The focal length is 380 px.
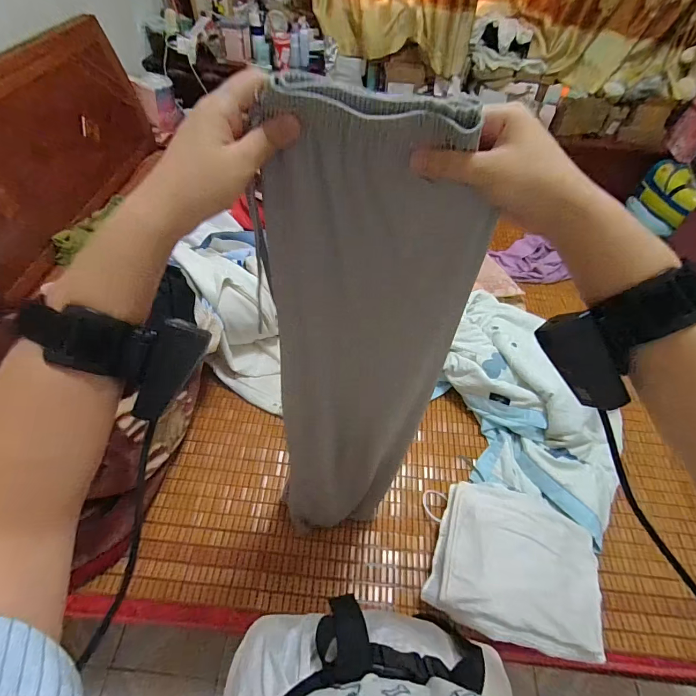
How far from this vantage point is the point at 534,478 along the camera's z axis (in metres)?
0.907

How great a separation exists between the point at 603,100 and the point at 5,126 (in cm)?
268.2

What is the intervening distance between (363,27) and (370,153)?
2.322 m

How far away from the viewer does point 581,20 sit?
6.559ft

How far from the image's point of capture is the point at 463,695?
0.910 feet

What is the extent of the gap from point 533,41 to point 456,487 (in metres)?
2.529

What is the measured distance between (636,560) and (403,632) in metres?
0.771

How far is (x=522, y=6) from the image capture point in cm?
203.6

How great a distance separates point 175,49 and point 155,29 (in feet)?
0.489

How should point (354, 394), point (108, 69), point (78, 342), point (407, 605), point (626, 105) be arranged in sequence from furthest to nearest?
1. point (626, 105)
2. point (108, 69)
3. point (407, 605)
4. point (354, 394)
5. point (78, 342)

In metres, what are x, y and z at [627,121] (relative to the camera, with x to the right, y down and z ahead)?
(1.588, -1.283, 2.137)

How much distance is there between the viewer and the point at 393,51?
1.986 metres

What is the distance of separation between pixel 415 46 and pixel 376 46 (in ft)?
0.705

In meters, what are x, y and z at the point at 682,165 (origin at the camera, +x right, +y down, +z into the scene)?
(1.831, -1.000, 2.061)

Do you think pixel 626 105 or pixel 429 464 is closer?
pixel 429 464

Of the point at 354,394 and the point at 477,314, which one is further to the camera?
the point at 477,314

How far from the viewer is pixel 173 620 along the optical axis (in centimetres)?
71.6

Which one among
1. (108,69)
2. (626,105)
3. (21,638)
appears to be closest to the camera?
(21,638)

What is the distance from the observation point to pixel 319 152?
0.889 feet

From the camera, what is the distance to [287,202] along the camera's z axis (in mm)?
301

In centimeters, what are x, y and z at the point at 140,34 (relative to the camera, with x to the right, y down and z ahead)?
(-105.7, -160.1, 191.9)

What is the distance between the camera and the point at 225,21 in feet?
6.864

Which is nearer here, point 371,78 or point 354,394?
point 354,394
